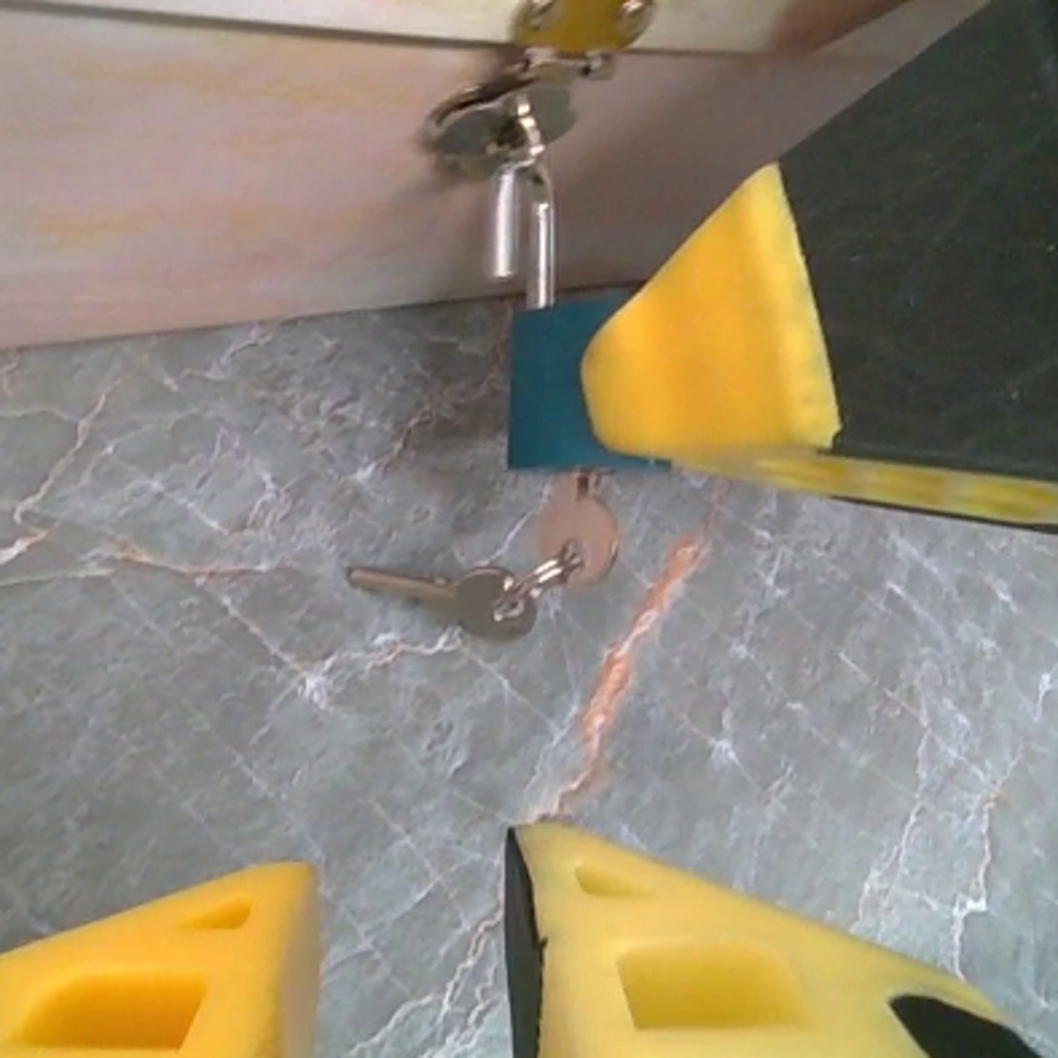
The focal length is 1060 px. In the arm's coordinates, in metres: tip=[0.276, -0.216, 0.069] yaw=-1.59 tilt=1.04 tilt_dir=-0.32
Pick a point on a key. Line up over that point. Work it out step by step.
Key: at (575, 524)
Spot straight below the gripper: (217, 951)
Gap right in the image ≈ 0.062 m
Gap up in the image ≈ 0.076 m
Image right, in the arm's axes = (cos(yaw), sin(yaw)) = (cos(-1.59), sin(-1.59)) = (-0.019, -1.000)
Image up, in the arm's axes = (-sin(yaw), cos(yaw)) = (1.000, -0.019)
Move = gap right × image right + gap up × image up = 0.062 × (-0.019, -1.000) + 0.076 × (1.000, -0.019) = (0.075, -0.063) m
Target = tip + move = (0.276, -0.216) + (0.075, -0.063) = (0.351, -0.279) m
Distance to move = √(0.075² + (-0.063)²) = 0.098 m
Lined up to begin with (within 0.02 m)? 0.098 ≥ 0.02, so no
